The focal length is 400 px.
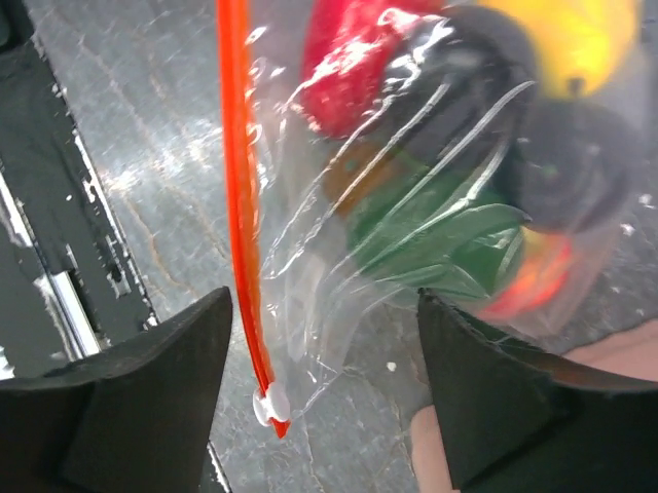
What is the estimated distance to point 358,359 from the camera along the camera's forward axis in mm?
300

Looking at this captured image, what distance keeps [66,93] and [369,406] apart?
31.5cm

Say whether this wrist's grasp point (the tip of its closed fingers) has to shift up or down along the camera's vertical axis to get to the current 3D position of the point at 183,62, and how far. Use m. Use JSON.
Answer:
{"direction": "up", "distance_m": 0.147}

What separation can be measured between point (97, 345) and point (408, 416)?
239mm

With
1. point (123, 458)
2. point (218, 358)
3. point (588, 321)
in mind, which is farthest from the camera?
point (588, 321)

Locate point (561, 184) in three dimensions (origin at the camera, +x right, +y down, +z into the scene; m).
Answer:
(0.170, -0.046, 0.291)

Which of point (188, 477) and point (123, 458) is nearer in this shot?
point (123, 458)

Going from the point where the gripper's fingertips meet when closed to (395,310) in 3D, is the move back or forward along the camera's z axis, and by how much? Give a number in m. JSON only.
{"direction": "forward", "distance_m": 0.148}

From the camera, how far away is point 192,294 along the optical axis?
0.294 m

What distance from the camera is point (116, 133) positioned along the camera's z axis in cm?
28.3

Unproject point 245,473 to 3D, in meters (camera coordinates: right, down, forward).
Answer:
(-0.065, 0.175, 0.307)

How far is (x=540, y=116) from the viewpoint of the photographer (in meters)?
0.284

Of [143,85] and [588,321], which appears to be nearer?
[143,85]

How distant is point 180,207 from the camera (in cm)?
28.8

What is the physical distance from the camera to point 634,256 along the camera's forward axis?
0.296 metres

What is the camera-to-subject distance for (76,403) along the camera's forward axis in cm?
5.8

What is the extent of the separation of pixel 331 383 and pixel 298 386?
0.081ft

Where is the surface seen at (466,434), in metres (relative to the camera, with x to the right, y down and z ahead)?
(0.034, 0.046, 0.098)

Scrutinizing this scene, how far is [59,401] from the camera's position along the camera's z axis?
0.177 ft

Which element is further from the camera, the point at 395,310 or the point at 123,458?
the point at 395,310

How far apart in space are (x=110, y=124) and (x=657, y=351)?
439 millimetres

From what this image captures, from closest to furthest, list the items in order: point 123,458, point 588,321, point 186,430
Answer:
point 123,458
point 186,430
point 588,321

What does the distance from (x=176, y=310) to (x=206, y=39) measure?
194 millimetres

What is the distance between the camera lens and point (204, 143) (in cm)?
28.4

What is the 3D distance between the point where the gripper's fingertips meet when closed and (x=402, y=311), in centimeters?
16.1

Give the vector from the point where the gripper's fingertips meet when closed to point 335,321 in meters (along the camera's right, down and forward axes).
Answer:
(0.007, 0.038, 0.146)

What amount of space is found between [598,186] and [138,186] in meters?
0.335
